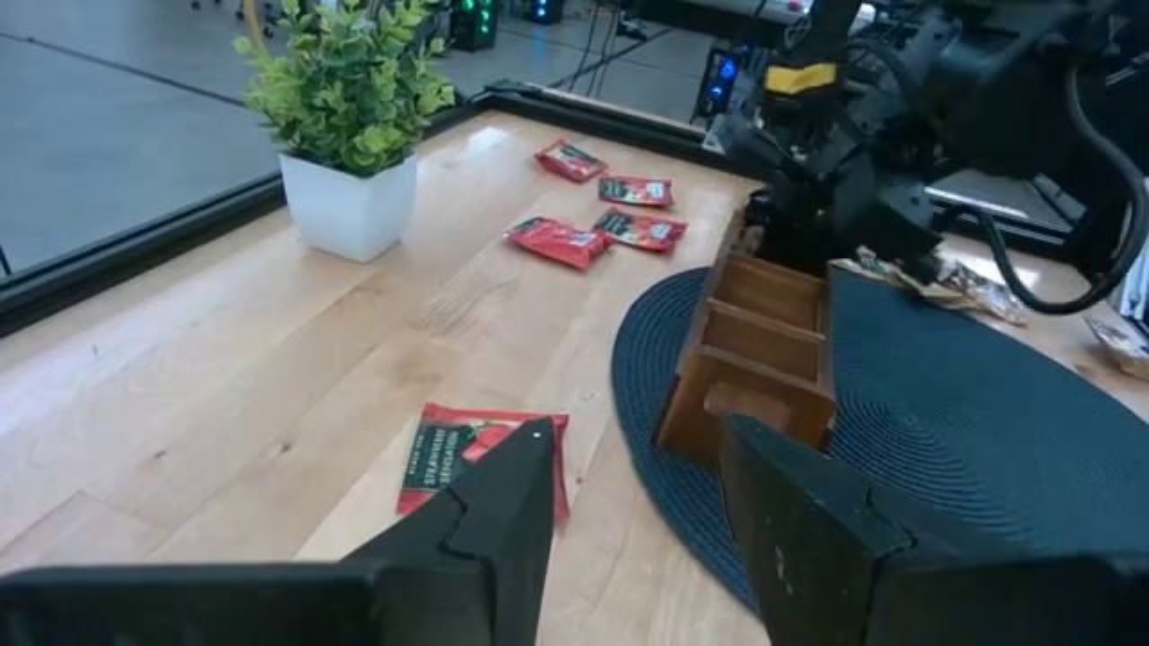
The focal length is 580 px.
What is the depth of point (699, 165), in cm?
71.0
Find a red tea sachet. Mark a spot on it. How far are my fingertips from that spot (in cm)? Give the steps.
Where the fingertips would meet: pixel (633, 430), depth ≈ 11.0 cm
Red tea sachet: pixel (643, 232), depth ≈ 51.8 cm
Ahead = object depth - fingertip depth = 51.8 - 11.0 = 40.8 cm
Right of the fingertips ≈ 4.7 cm
Down from the fingertips ≈ -10.5 cm
Distance = √(ahead² + right² + down²) = √(40.8² + 4.7² + (-10.5)²) = 42.4 cm
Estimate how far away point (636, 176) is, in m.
0.641
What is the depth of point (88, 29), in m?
3.306
